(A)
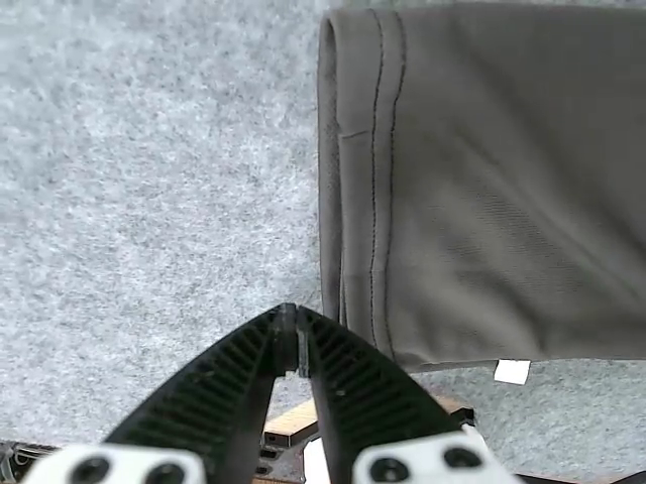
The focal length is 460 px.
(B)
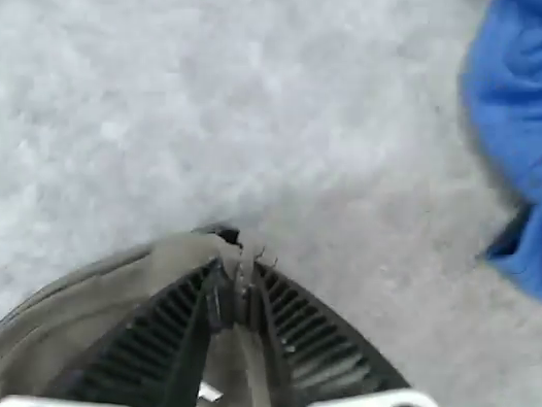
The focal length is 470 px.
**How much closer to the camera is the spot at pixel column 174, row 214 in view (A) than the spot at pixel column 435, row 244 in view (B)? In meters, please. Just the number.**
0.029

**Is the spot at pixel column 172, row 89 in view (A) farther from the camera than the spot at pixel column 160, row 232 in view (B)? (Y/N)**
N

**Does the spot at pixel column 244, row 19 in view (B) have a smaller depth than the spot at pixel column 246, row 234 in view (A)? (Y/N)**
Y

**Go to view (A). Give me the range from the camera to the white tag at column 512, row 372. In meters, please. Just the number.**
0.229

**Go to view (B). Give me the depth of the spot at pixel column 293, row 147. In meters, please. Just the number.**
0.177

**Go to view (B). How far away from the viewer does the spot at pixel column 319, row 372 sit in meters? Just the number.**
0.088

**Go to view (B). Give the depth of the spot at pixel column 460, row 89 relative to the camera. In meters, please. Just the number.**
0.166

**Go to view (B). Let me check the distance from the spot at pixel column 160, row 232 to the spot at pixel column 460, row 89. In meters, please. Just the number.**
0.127

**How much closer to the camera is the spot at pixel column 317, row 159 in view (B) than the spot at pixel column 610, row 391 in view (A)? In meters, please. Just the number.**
0.071

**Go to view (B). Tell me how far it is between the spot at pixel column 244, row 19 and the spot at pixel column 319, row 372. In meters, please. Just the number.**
0.115

